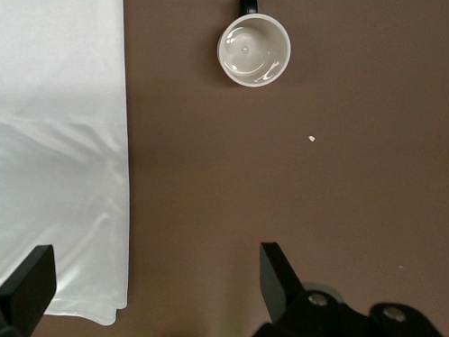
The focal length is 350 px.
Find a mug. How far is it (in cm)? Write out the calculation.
Location: (254, 46)
Opposite edges: (238, 83), (270, 17)
Span in the image = √((270 − 238)² + (83 − 17)²) = 73 px
Actual span ≈ 10.7 cm
Depth = focal length × actual span / span in the image = 350 × 10.7 / 73 = 51.3 cm
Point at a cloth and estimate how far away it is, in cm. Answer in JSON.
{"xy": [10, 122], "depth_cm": 57.8}
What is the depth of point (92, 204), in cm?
60.9
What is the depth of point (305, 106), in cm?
56.5
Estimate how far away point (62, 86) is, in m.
0.56
